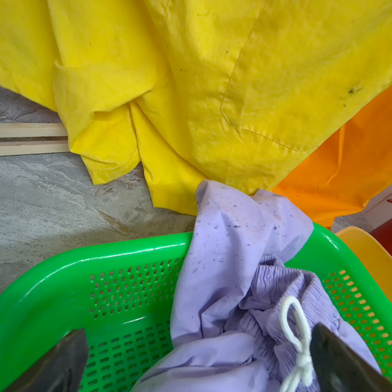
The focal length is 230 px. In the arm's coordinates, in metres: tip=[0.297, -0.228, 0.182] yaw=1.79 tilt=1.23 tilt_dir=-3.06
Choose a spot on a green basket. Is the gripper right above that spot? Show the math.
Green basket: at (23, 308)
Going straight down, the gripper lands at: (141, 380)
Offset right in the image ~ -0.086 m
Offset up in the image ~ 0.026 m
Image right, in the arm's axes = (cos(yaw), sin(yaw)) = (cos(1.79), sin(1.79)) = (-0.217, 0.976)
Image up, in the arm's axes = (-sin(yaw), cos(yaw)) = (-0.976, -0.217)
Move = offset right * image right + offset up * image up = -0.086 * (-0.217, 0.976) + 0.026 * (-0.976, -0.217) = (-0.007, -0.090) m
Target = tip + move = (0.297, -0.228) + (-0.007, -0.090) = (0.290, -0.318) m
Length of the move = sqrt((-0.007)**2 + (-0.090)**2) = 0.090 m
Lined up (within 0.02 m)? 0.090 >= 0.02, so no
